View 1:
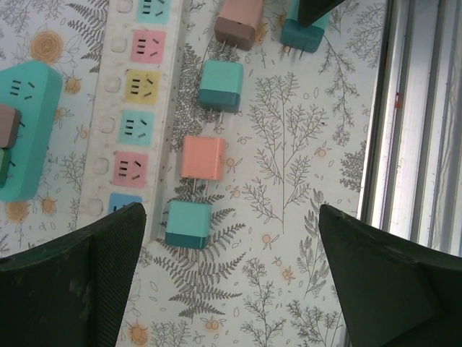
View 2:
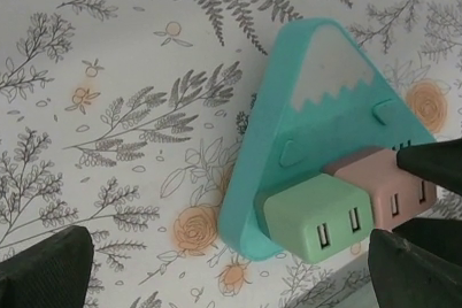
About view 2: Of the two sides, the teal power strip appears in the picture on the right.
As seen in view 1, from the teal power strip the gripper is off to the right.
